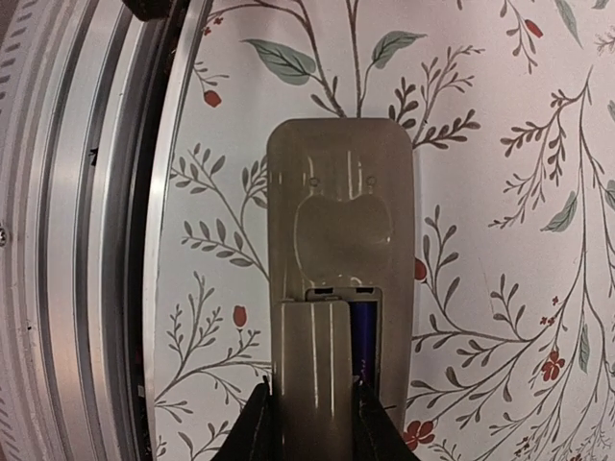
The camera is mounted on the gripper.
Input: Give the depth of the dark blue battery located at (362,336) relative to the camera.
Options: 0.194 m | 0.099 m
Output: 0.099 m
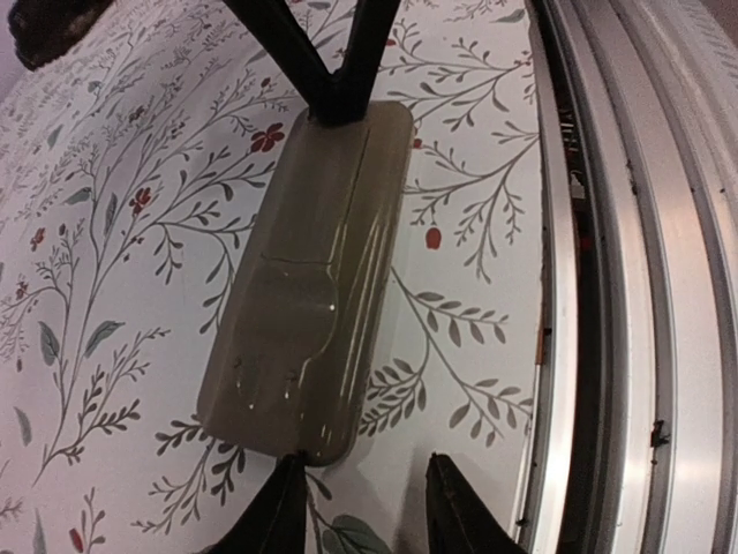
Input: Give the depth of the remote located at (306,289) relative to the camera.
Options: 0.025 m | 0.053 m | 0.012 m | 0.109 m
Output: 0.109 m
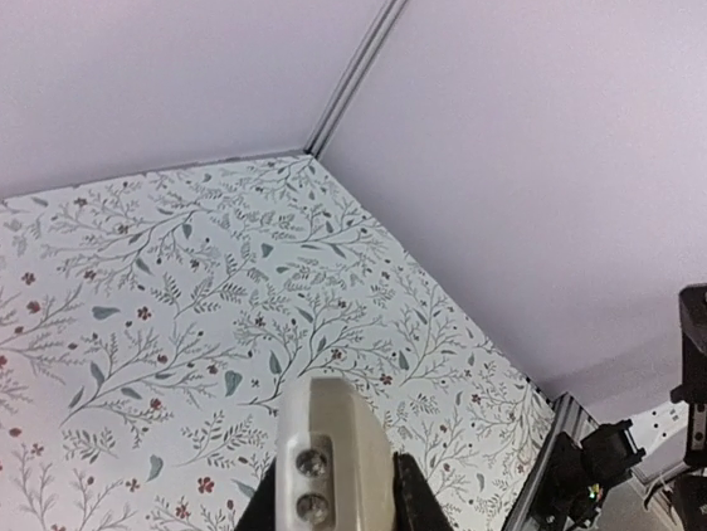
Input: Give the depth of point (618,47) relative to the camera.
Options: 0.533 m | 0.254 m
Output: 0.533 m
